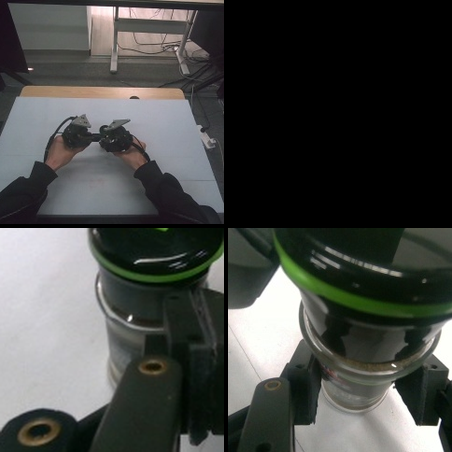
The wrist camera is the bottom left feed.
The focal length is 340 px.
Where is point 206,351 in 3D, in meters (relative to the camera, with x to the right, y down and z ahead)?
(0.024, 0.003, 0.082)

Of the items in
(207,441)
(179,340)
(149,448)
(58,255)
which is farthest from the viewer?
(58,255)

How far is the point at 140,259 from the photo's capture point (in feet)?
0.319

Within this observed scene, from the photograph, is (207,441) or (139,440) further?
(207,441)

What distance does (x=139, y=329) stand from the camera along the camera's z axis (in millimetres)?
121

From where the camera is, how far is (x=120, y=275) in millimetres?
102

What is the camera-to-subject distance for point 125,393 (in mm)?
71

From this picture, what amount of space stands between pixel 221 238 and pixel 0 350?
149mm

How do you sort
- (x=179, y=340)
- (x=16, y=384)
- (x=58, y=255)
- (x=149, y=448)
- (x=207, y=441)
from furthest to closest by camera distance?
(x=58, y=255) → (x=16, y=384) → (x=207, y=441) → (x=179, y=340) → (x=149, y=448)

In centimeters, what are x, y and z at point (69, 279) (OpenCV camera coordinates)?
(-2.7, -3.9, 23.1)

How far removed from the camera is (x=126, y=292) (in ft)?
0.355

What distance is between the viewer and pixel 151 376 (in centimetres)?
7.6

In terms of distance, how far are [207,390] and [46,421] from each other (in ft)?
0.137

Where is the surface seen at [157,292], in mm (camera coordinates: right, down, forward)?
(14, -14, 102)

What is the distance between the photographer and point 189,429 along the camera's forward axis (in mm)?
92

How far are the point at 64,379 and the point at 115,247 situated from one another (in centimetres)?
11.0

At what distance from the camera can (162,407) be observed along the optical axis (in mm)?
66

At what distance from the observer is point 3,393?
19.3 centimetres

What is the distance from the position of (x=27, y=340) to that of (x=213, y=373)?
0.146 m

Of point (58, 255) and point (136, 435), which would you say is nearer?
point (136, 435)

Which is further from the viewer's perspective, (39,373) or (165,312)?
(39,373)

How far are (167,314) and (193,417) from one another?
0.099ft
